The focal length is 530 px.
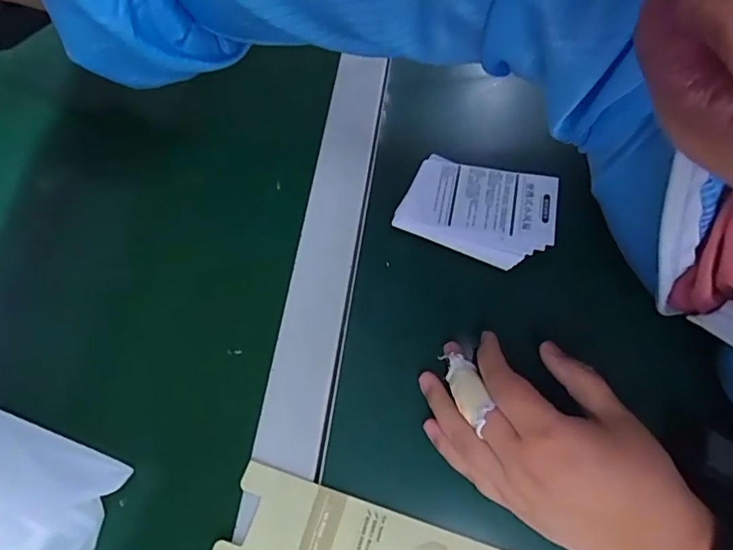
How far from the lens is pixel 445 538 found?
11.41 inches

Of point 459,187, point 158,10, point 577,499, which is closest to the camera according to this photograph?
point 577,499

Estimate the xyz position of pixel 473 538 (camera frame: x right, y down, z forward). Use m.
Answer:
(0.058, 0.144, 0.289)

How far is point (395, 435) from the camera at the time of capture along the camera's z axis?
0.321 metres

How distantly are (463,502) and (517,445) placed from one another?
0.180 feet

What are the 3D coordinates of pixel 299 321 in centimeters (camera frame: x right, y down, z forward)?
(-4.5, 3.1, 35.0)

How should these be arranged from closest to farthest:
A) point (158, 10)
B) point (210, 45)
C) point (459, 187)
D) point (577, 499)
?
point (577, 499) < point (158, 10) < point (210, 45) < point (459, 187)

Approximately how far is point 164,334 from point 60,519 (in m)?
0.151

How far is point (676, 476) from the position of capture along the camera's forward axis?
25.4 centimetres

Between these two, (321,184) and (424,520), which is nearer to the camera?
(424,520)

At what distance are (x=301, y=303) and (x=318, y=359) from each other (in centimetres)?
3.9

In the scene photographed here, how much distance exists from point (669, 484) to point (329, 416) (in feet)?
0.603

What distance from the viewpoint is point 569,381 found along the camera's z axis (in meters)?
0.291

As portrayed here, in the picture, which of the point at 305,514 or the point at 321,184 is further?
the point at 321,184

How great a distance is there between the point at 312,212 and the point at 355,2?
17.3 centimetres

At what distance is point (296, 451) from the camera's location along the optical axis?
315mm

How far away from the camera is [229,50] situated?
340 mm

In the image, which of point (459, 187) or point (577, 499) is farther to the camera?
point (459, 187)

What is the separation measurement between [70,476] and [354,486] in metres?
0.156

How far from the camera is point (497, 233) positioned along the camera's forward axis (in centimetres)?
34.5

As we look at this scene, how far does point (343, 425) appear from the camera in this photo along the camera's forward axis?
1.070 feet

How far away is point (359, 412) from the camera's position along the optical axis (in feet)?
1.081

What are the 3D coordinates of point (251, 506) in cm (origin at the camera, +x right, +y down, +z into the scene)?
(-6.6, 13.2, 30.1)
